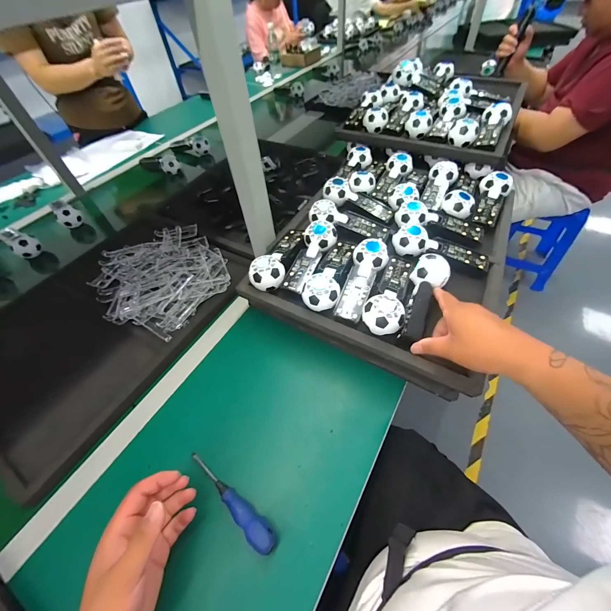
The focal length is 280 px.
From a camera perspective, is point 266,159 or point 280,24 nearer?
point 266,159

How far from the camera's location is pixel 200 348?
21.87 inches

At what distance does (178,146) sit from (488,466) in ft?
6.253

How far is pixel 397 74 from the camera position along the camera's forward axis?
815 millimetres

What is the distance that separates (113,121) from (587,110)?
1.826 metres

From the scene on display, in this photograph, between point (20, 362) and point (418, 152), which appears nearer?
point (20, 362)

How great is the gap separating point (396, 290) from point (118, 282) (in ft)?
2.084

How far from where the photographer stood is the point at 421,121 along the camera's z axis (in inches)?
27.23

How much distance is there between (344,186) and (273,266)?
0.287m

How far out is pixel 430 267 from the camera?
460 millimetres

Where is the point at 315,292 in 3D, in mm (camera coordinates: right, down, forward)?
(16, -21, 450)

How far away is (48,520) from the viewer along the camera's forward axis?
0.400 metres

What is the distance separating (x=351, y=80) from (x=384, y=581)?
1.876 metres

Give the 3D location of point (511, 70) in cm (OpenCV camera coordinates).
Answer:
(82.3, -93.8, 110.3)

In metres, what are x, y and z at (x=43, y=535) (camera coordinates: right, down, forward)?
(-0.373, 0.327, 0.393)

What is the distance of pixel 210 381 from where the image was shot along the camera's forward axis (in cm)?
52.3

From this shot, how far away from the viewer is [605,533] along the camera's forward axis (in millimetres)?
917

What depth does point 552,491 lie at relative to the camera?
1.060 m

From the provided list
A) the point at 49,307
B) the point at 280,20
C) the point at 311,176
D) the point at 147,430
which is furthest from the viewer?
the point at 280,20

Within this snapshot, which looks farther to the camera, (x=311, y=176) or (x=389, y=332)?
(x=311, y=176)

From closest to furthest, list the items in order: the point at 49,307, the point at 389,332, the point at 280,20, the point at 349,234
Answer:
the point at 389,332 < the point at 349,234 < the point at 49,307 < the point at 280,20

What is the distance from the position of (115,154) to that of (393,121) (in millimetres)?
1100

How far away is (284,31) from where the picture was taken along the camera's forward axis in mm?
2058
